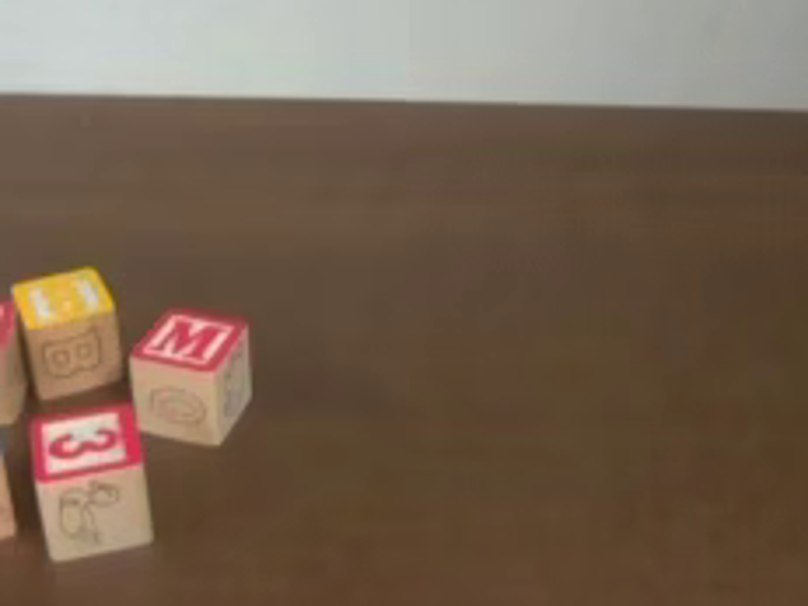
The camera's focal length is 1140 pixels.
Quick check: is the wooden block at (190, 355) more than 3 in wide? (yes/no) No.
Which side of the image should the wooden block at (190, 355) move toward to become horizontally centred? Right.
